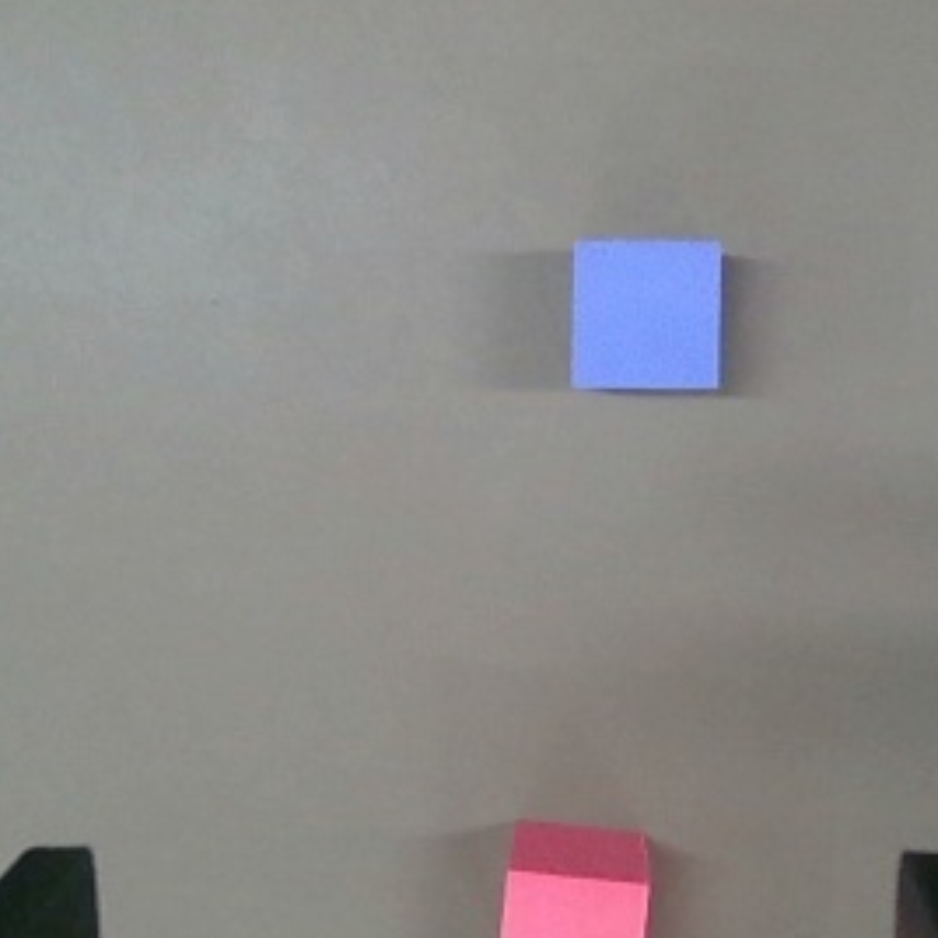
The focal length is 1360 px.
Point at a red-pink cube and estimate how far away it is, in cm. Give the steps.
Pixel: (579, 929)
Edges: (503, 915), (649, 929)
Span in the image = √((649 − 503)² + (929 − 915)²) = 147 px
True span ≈ 6.2 cm
Depth = focal length × true span / span in the image = 1360 × 6.2 / 147 = 57.4 cm
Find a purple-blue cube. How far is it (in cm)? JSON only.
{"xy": [642, 320], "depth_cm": 55.5}
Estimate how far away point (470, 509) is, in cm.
62.0
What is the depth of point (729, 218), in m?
0.612
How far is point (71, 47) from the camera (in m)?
0.608
